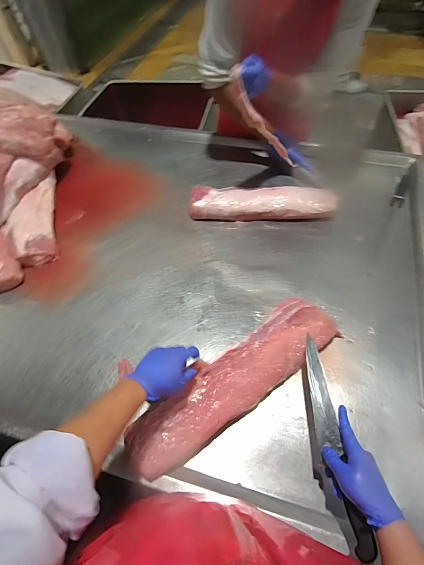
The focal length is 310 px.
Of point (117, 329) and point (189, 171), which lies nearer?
point (117, 329)

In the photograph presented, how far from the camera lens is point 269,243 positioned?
0.912 meters

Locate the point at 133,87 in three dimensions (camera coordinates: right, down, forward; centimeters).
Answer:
(-46.9, -116.3, 184.3)

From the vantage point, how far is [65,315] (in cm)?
80.9

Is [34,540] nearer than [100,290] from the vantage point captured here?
Yes

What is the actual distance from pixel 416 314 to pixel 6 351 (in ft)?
3.288

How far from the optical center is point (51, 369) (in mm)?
737

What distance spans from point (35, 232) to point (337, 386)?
2.967 ft

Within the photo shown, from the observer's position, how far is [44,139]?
101.5 cm

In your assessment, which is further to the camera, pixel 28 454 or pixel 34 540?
pixel 28 454

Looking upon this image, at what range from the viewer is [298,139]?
45.87 inches

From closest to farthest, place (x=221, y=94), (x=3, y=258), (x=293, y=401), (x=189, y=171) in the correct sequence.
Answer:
(x=293, y=401)
(x=3, y=258)
(x=221, y=94)
(x=189, y=171)

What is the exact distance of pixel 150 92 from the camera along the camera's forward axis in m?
1.890

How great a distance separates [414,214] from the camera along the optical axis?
3.020 ft

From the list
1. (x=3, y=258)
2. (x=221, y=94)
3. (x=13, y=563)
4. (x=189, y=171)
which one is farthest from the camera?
(x=189, y=171)

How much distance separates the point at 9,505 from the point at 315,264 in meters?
0.798

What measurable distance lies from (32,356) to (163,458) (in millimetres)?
418

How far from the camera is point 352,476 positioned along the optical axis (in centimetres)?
48.3

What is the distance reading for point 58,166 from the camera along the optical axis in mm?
1138

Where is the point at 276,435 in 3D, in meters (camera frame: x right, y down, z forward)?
(0.133, 0.316, 0.641)

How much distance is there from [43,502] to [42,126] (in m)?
1.044

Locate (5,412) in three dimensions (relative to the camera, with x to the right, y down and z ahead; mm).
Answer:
(-450, 284, 676)

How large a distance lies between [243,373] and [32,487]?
1.344 feet
